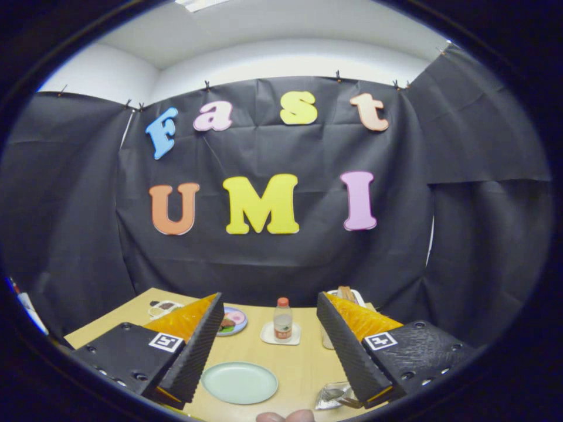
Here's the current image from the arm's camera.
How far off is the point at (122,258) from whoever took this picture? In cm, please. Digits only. 83.6
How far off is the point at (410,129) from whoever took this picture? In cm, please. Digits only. 74.8
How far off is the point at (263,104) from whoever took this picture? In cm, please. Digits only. 87.4
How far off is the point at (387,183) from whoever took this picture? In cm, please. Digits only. 81.2
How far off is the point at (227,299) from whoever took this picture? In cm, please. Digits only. 85.8
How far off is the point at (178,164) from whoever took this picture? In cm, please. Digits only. 89.7
